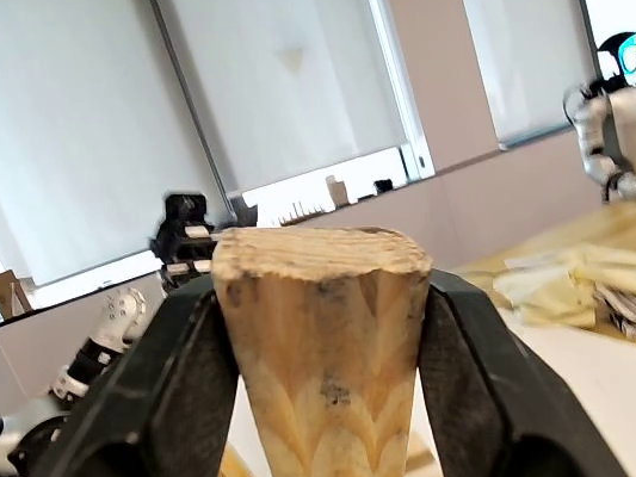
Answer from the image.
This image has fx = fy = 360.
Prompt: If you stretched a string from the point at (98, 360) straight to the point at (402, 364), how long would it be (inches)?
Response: Approximately 16.4 in.

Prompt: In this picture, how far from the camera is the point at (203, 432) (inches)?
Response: Approximately 2.5 in.

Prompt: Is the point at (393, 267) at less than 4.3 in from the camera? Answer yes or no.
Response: Yes.

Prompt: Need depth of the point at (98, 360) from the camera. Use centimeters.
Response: Approximately 38.7 cm.

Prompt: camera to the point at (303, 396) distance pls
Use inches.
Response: Approximately 3.0 in.

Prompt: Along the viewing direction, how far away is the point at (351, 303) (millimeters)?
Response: Approximately 69 mm.

